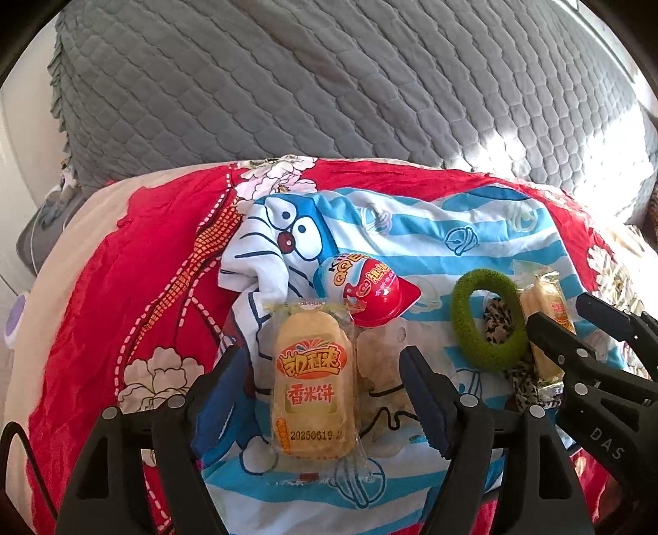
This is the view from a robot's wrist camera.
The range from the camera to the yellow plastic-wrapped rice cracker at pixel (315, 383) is 0.112 meters.
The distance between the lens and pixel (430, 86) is 0.288 meters.
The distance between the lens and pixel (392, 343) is 0.129 meters.
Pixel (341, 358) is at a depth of 0.117 meters.
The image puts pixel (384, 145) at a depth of 0.365 meters.
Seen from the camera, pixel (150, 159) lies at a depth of 0.339 meters.
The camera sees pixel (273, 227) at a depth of 0.192 meters.
